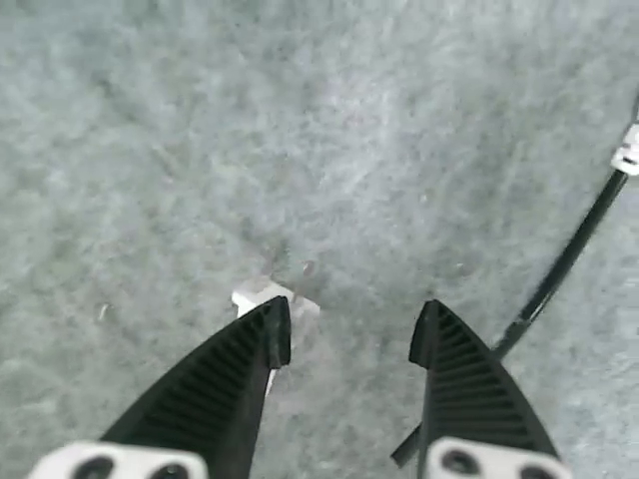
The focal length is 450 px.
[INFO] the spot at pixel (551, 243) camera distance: 161 millimeters
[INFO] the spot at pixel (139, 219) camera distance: 126 millimeters
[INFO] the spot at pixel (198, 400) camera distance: 88 millimeters
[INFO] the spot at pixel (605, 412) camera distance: 201 millimeters
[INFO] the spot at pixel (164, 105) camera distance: 117 millimeters
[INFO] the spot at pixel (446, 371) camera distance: 103 millimeters
